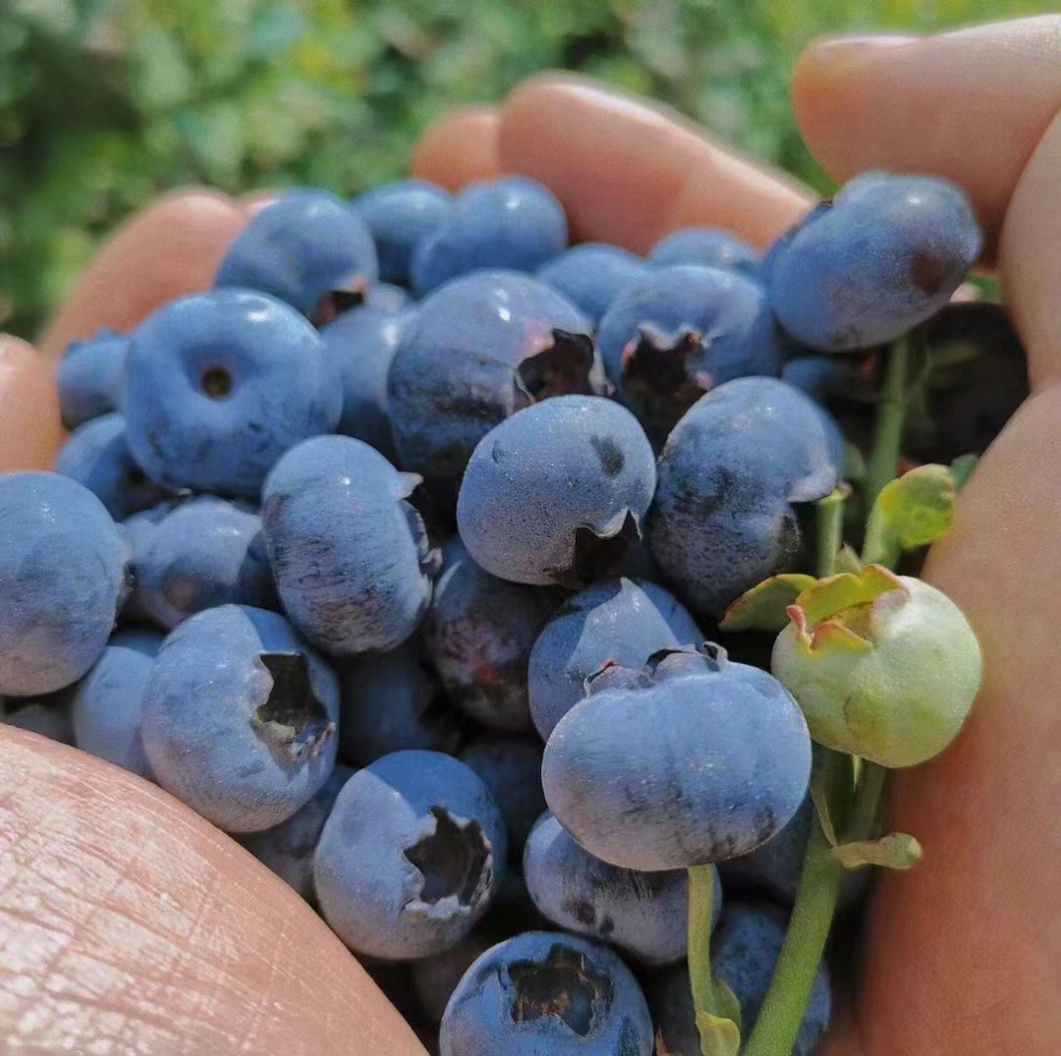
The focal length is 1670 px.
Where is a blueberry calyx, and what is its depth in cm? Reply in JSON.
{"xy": [292, 710], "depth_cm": 11.2}
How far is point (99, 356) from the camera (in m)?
0.148
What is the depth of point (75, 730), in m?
0.117
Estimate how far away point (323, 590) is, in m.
0.110
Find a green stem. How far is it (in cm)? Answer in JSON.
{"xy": [889, 421], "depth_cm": 12.3}
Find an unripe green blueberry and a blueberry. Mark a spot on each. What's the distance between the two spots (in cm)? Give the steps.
Unripe green blueberry: at (878, 664), depth ~ 10.1 cm
Blueberry: at (677, 762), depth ~ 9.5 cm
Difference in the image plane ~ 1.4 cm
Depth difference = 10.1 - 9.5 = 0.6 cm
Total distance = sqrt(difference in the image plane**2 + depth difference**2) = sqrt(1.4**2 + 0.6**2) = 1.5 cm
